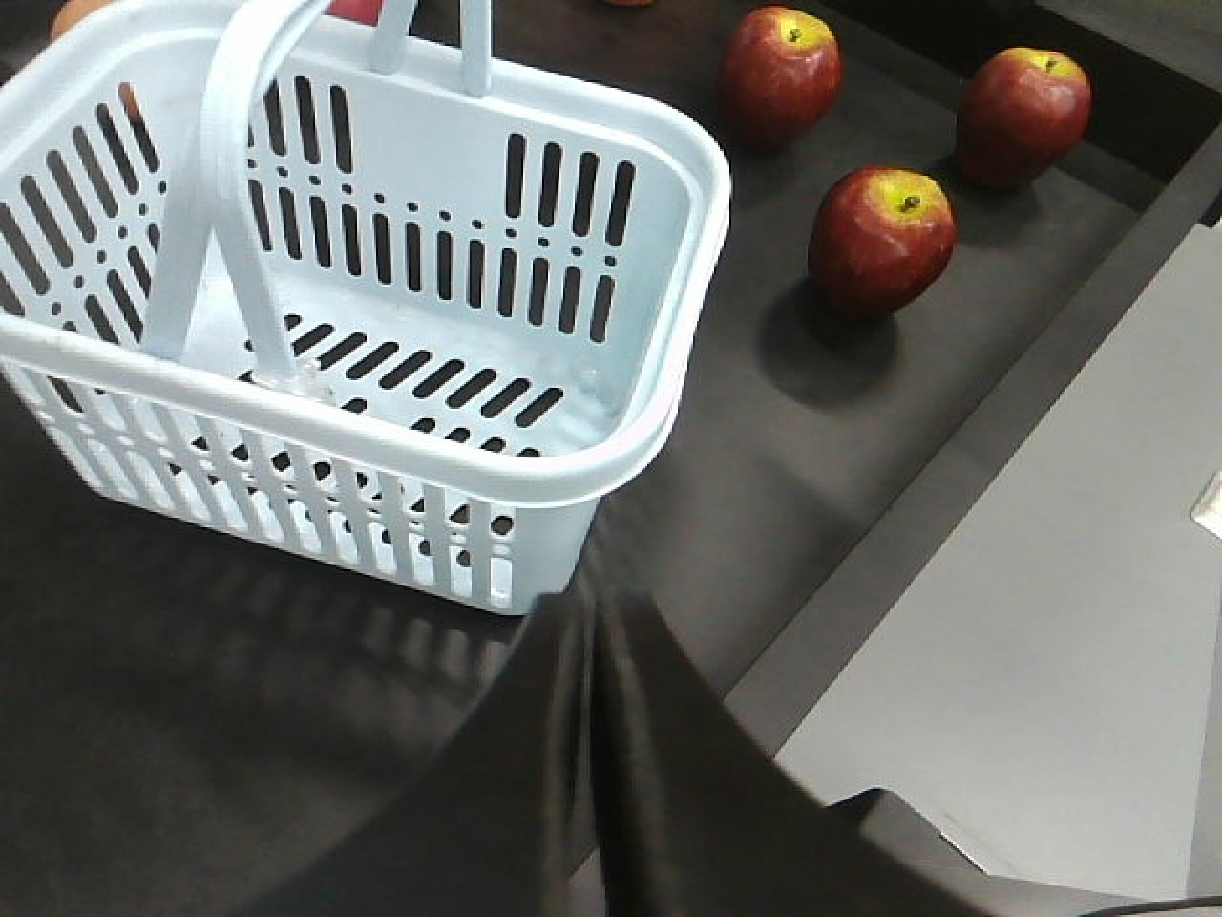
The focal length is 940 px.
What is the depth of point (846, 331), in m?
0.538
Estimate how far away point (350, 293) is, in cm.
49.4
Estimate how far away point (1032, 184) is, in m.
0.637
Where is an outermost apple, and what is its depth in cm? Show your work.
Position in the image: (1026, 113)
Edge pixels: (1017, 186), (1030, 47)
Apparent size = sqrt((1030 - 1017)^2 + (186 - 47)^2) = 140 px
Real size ≈ 8.4 cm
Distance = focal length * real size / apparent size = 940 * 8.4 / 140 = 56.4 cm
